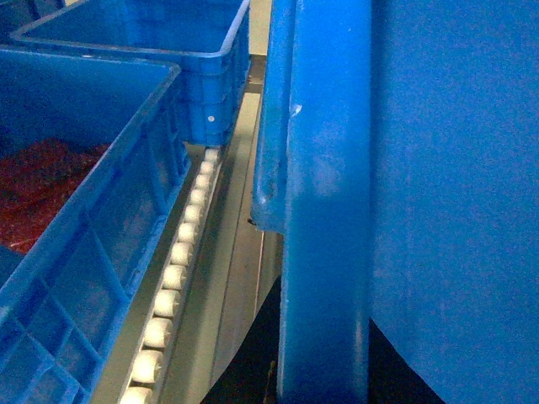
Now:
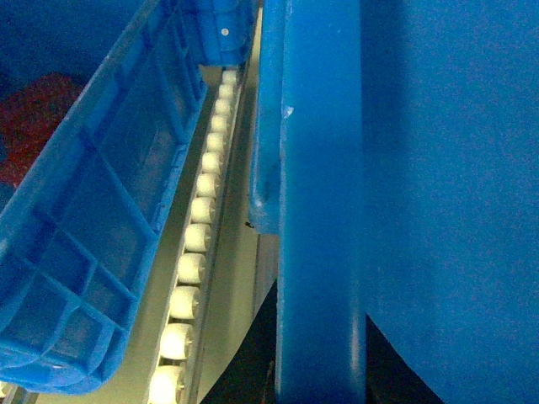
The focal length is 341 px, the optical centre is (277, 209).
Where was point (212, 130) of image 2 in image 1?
[191, 203]
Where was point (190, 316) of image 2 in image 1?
[152, 379]
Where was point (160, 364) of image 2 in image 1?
out of view
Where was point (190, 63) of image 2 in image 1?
[178, 145]
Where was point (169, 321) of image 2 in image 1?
[131, 384]
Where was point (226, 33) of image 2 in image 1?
[212, 119]
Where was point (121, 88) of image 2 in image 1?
[117, 172]
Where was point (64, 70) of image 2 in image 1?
[61, 136]
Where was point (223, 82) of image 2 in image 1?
[205, 160]
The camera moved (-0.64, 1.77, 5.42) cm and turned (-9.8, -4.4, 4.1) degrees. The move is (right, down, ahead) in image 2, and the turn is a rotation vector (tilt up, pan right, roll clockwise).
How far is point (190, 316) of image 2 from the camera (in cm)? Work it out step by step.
Same point in image 1: (152, 379)
Lens distortion: small
Without the rotation = (152, 379) rotated by (9.8, 4.4, -4.1) degrees = (197, 315)
Shift in x = 197 - 190 = 7 px, too small to triangulate
Estimated depth: about 32.2 cm
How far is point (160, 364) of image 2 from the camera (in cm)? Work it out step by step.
Same point in image 1: out of view, so can't triangulate
Estimated depth: about 30.3 cm
